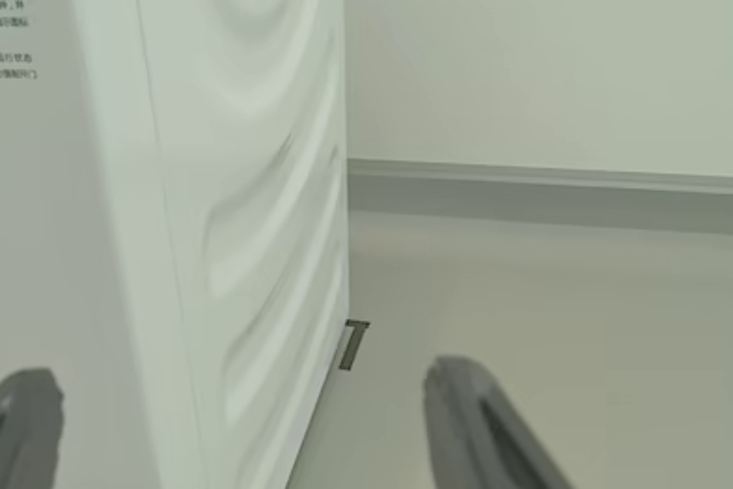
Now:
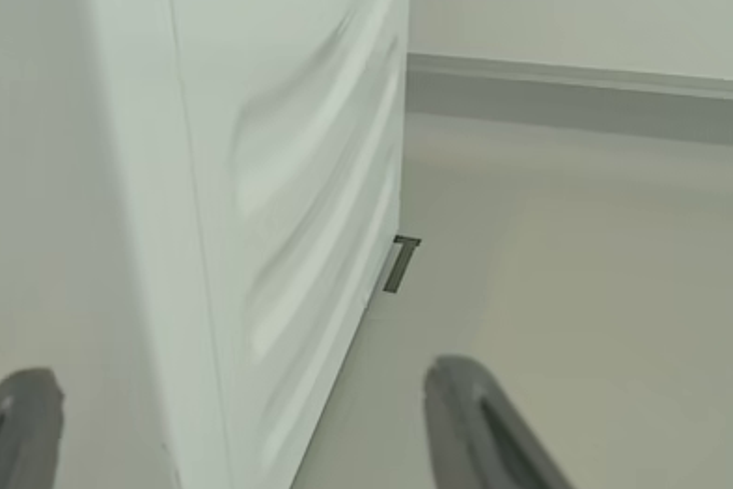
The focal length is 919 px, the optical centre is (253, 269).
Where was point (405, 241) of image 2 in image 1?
[356, 324]
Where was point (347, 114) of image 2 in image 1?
[298, 213]
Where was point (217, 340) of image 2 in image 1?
[196, 405]
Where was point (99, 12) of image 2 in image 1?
[102, 141]
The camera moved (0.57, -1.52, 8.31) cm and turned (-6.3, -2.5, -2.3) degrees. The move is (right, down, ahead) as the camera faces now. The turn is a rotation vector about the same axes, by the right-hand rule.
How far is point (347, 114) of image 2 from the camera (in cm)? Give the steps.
Match in image 1: (298, 213)
Lens distortion: small
With the camera's turn undone = (298, 213) rotated by (6.3, 2.5, 2.3) degrees = (343, 113)
Shift in x = 343 - 347 = -4 px, too small to triangulate
Depth by eye ≈ 58.2 cm
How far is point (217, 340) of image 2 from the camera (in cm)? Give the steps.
Match in image 1: (196, 405)
Lens distortion: small
With the camera's turn undone = (196, 405) rotated by (6.3, 2.5, 2.3) degrees = (233, 301)
Shift in y = 301 - 340 = -39 px
Pixels from centre = 301 - 269 = 32 px
Depth = (focal length * move down - pixels from centre * move ahead) / shift = (919 * (-1.52) - 32 * 8.31) / (-39) = (-1396.88 - 265.92) / (-39) = -1662.8 / (-39) = 42.6 cm
